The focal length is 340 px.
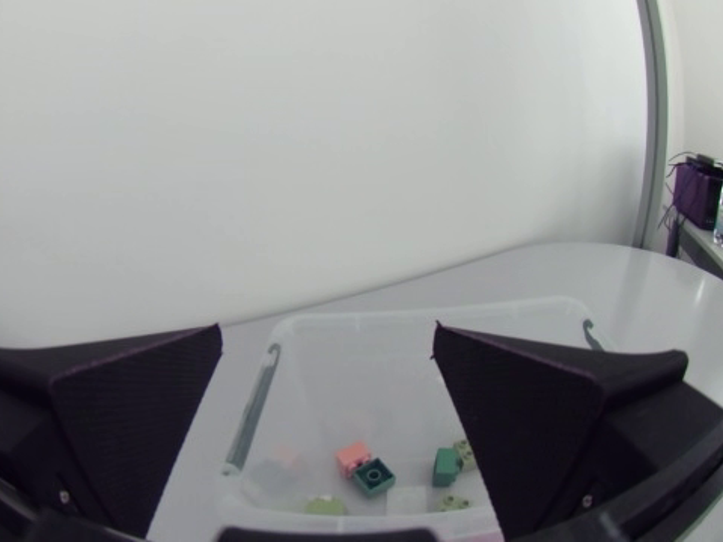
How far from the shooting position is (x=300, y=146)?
51.2 centimetres

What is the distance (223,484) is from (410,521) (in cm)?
10.0

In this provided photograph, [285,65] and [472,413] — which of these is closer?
[472,413]

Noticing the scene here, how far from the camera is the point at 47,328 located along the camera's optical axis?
441 mm

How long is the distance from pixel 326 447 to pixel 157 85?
1.782 feet

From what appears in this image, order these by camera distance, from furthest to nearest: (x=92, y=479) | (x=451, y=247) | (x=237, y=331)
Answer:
(x=451, y=247) > (x=237, y=331) > (x=92, y=479)

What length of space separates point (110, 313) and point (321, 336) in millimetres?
459

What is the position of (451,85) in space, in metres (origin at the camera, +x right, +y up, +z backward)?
(0.179, 0.348, -0.566)

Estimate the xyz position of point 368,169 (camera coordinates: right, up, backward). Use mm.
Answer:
(14, 176, -575)

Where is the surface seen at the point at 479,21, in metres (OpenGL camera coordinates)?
(0.257, 0.495, -0.528)

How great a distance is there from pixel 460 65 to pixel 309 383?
1.994 ft

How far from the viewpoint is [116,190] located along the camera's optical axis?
1.372ft

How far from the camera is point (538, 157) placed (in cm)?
73.0

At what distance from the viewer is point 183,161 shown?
1.469 ft

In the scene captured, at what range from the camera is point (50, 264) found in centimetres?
40.6

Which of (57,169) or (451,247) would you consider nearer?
(57,169)

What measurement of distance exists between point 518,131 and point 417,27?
0.335 meters

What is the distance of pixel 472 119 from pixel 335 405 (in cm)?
57.9

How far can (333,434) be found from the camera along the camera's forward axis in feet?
1.174

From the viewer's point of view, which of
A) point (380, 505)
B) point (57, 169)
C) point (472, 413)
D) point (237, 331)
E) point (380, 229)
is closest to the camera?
point (472, 413)

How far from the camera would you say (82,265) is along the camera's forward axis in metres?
0.437

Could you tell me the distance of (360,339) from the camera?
30.2 centimetres
